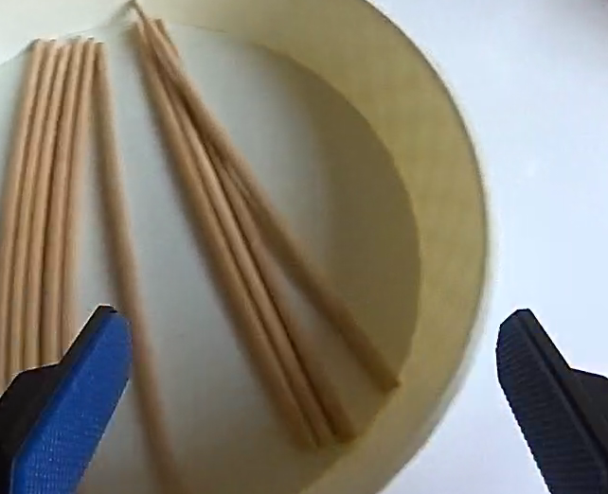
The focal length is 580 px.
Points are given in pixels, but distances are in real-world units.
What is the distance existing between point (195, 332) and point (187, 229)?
1.86 inches

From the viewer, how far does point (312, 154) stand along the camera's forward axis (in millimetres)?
279

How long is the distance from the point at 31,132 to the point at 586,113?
338 millimetres

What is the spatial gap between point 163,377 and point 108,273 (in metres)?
0.051

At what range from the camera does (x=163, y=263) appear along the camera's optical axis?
0.244 meters

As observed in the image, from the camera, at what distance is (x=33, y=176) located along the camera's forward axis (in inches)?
9.82

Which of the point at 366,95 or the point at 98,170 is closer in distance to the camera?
the point at 98,170

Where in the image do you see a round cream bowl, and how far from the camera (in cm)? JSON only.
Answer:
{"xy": [459, 142], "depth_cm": 23.0}

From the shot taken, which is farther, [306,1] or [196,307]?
[306,1]

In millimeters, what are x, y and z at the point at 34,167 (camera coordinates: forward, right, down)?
(251, -126, -34)

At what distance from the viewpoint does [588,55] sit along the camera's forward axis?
1.242ft

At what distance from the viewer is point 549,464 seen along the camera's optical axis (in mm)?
87

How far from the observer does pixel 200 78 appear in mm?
291

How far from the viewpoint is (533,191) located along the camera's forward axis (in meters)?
0.316

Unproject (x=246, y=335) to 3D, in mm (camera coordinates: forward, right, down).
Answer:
(233, -23, 36)

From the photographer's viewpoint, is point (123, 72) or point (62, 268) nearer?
point (62, 268)

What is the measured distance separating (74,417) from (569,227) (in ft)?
0.950

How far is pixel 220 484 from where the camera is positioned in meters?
0.207
